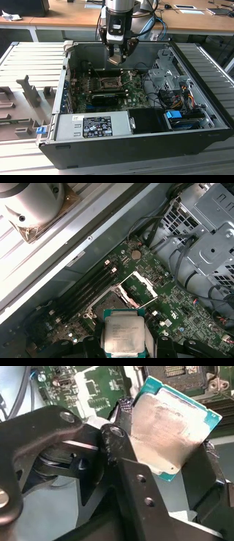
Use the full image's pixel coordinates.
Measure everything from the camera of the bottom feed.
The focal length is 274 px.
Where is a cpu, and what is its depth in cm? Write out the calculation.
Location: (168, 433)
Edges: (131, 412), (195, 449)
Size in the image = sqrt((195 - 131)^2 + (449 - 412)^2) = 74 px
Real size ≈ 4.0 cm
Depth = focal length * real size / size in the image = 274 * 4.0 / 74 = 14.8 cm
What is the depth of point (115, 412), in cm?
13.7
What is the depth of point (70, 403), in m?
0.295
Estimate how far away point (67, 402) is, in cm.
29.5
